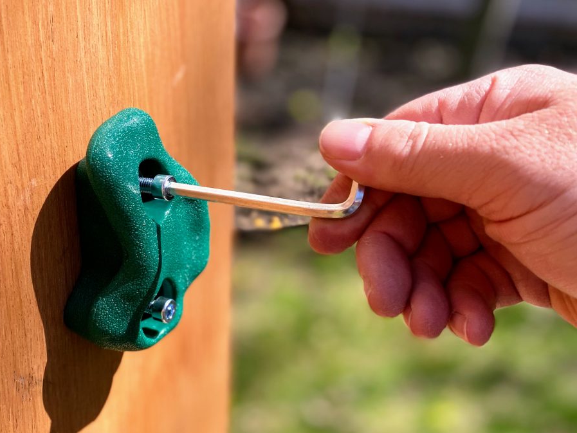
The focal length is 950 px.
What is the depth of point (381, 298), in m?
0.427
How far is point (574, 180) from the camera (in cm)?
38.7
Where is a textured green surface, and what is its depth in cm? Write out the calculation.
Pixel: (132, 237)
Edges: (128, 349), (137, 110)
Apparent span = √((137 - 128)² + (349 - 110)²) = 239 px
Actual span ≈ 9.3 cm
Depth = focal length × actual span / apparent span = 950 × 9.3 / 239 = 37.0 cm
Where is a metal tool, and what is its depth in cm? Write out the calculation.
Pixel: (251, 200)
Edges: (141, 186), (356, 208)
Apparent span = √((356 - 141)² + (208 - 186)²) = 216 px
Actual span ≈ 8.5 cm
Depth = focal length × actual span / apparent span = 950 × 8.5 / 216 = 37.4 cm
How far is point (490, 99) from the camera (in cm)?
41.9
